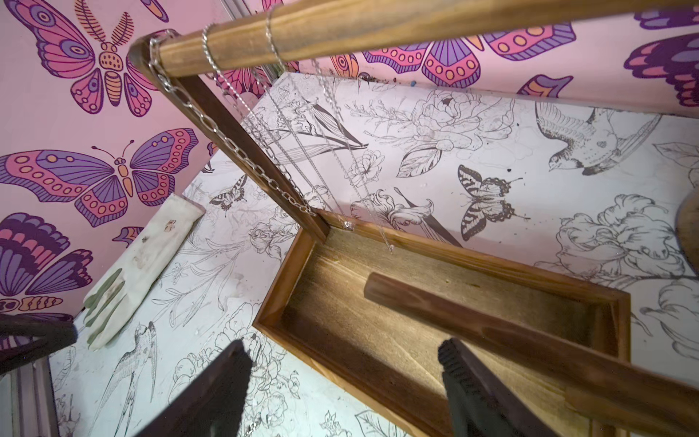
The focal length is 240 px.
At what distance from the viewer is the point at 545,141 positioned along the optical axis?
0.290 m

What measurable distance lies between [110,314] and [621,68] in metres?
0.767

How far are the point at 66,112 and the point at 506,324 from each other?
0.658m

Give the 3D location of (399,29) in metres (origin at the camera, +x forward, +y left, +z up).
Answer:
(0.077, -0.018, 0.054)

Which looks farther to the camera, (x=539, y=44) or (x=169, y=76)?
(x=539, y=44)

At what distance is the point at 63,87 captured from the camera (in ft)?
1.330

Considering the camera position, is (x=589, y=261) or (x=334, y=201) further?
(x=334, y=201)

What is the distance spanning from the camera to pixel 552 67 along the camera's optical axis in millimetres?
309

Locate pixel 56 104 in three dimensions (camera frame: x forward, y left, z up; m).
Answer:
(0.405, 0.474, 0.169)

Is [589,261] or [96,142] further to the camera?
[96,142]

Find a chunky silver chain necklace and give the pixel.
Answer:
[226,140]

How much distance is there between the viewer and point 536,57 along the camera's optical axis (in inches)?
12.25

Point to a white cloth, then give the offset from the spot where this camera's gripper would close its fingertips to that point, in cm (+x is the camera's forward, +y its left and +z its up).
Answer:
(140, 264), offset (34.9, 36.7, -3.4)

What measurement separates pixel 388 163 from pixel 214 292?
31.5 centimetres

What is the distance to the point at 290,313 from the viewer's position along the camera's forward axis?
12.00 inches

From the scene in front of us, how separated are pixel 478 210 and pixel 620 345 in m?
0.148

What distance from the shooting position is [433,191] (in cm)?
31.4

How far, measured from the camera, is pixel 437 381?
8.77 inches

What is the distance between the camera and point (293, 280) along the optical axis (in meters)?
0.314
